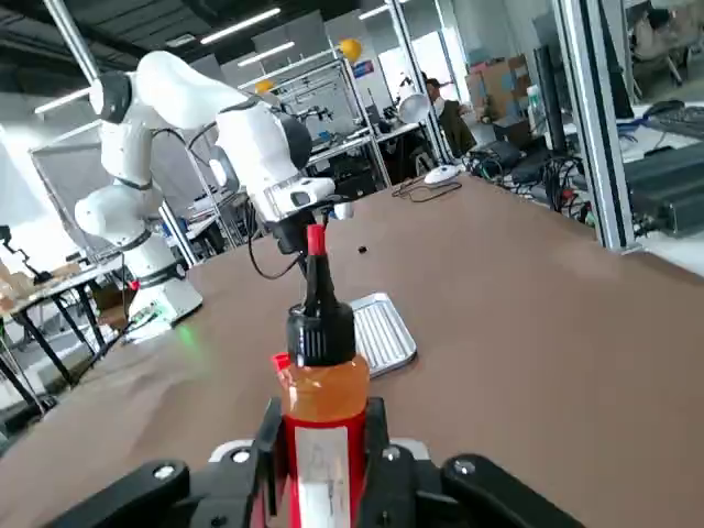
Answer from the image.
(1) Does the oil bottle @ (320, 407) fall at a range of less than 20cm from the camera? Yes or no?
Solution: Yes.
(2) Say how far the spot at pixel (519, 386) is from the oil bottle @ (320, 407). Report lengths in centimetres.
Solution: 43.2cm.
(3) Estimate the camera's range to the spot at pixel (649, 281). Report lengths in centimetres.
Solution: 58.4cm.
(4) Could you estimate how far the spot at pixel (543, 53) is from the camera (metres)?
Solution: 1.241m.
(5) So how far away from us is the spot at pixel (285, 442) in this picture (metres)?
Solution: 0.133m.
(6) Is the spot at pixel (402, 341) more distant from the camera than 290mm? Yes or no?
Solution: Yes.
